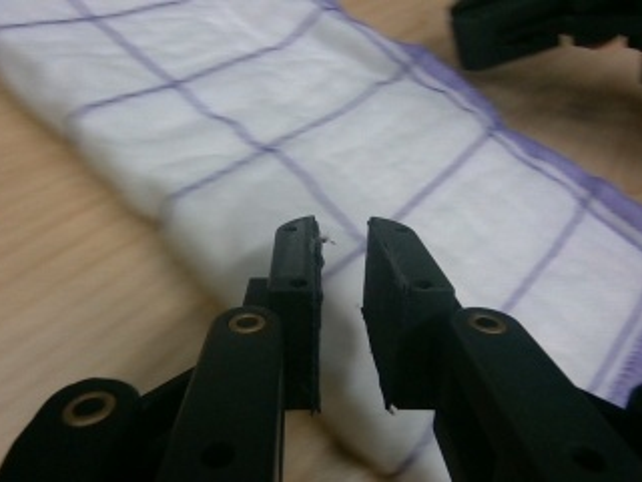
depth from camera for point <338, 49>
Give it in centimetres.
About 19.4 cm from the camera.

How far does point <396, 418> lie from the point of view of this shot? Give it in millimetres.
99 mm or so.

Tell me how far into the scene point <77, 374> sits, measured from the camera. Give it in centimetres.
Point <77, 374> sits about 10.6 cm away.

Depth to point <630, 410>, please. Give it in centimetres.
6.0 cm or so.

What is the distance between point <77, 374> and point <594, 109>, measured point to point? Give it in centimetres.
24.9 cm or so.

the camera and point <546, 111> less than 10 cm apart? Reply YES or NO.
NO

